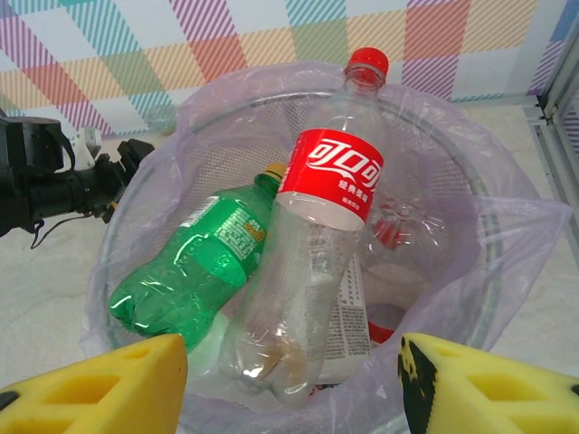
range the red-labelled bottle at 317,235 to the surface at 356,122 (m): 0.084
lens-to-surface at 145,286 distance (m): 0.212
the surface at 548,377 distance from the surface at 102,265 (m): 0.251
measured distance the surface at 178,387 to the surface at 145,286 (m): 0.137
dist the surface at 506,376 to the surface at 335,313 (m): 0.180
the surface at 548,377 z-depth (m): 0.065
